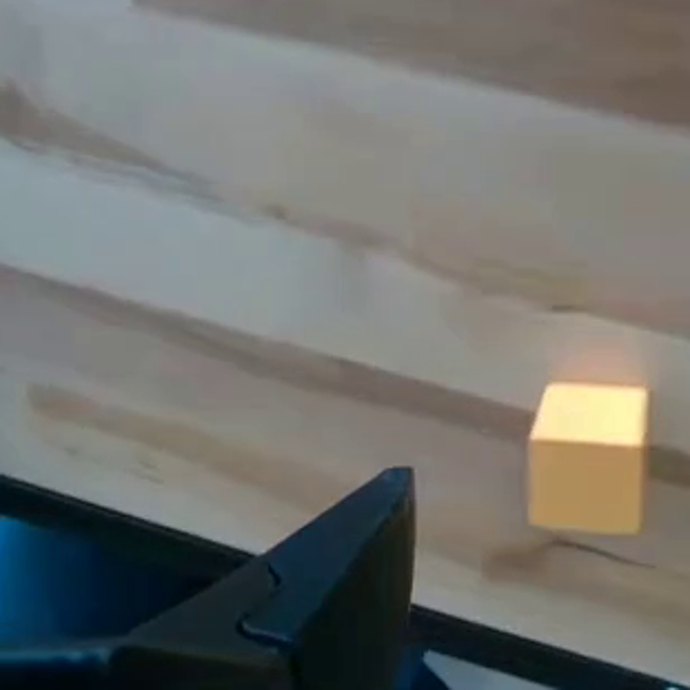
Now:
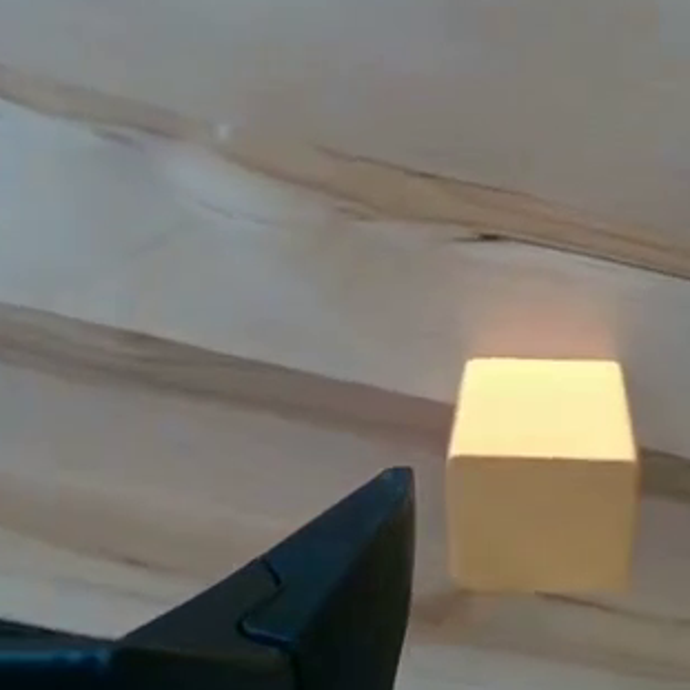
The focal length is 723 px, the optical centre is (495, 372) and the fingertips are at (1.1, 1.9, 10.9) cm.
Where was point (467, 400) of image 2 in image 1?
[544, 407]
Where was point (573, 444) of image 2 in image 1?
[603, 433]
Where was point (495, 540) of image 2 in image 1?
[554, 489]
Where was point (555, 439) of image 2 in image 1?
[598, 433]
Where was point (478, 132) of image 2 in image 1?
[560, 247]
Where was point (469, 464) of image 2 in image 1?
[538, 440]
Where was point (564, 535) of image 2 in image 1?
[595, 488]
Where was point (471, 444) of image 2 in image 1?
[544, 433]
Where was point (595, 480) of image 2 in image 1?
[614, 454]
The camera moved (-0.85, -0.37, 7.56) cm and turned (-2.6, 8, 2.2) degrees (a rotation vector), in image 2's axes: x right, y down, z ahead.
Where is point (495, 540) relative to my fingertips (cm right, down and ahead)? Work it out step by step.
Match in image 1: (554, 489)
Lens distortion: small
With the camera's turn undone = (554, 489) rotated by (2.6, -8, -2.2) degrees = (457, 455)
Disparity in y = 455 - 540 = -85 px
Pixels from centre = 455 - 372 = 83 px
Depth = (focal length * move down - pixels from centre * move ahead) / disparity = (723 * (-0.37) - 83 * 7.56) / (-85) = (-267.51 - 627.48) / (-85) = -894.99 / (-85) = 10.5 cm
Right of the camera = (x - centre x) * depth / focal length = (495 - 495) * 10.5 / 723 = 0.0 cm
Down from the camera = (y - centre y) * depth / focal length = (540 - 372) * 10.5 / 723 = 2.4 cm
From the fingertips = (right, down, depth) - fingertips = (0.0, 2.4, 10.5) - (1.1, 1.9, 10.9) = (-1.1, 0.5, -0.4) cm
Between the fingers? yes
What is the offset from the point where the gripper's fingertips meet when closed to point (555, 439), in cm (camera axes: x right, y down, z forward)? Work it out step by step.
Match in image 1: (598, 433)
Lens distortion: small
With the camera's turn undone = (598, 433) rotated by (2.6, -8, -2.2) degrees = (498, 398)
Disparity in x = 498 - 555 = -57 px
Pixels from centre = 498 - 495 = 3 px
Depth = (focal length * move right - pixels from centre * move ahead) / disparity = (723 * (-0.85) - 3 * 7.56) / (-57) = (-614.55 - 22.68) / (-57) = -637.23 / (-57) = 11.2 cm
Right of the camera = (x - centre x) * depth / focal length = (555 - 495) * 11.2 / 723 = 0.9 cm
Down from the camera = (y - centre y) * depth / focal length = (439 - 372) * 11.2 / 723 = 1.0 cm
From the fingertips = (right, down, depth) - fingertips = (0.9, 1.0, 11.2) - (1.1, 1.9, 10.9) = (-0.2, -0.9, 0.3) cm
Between the fingers? maybe
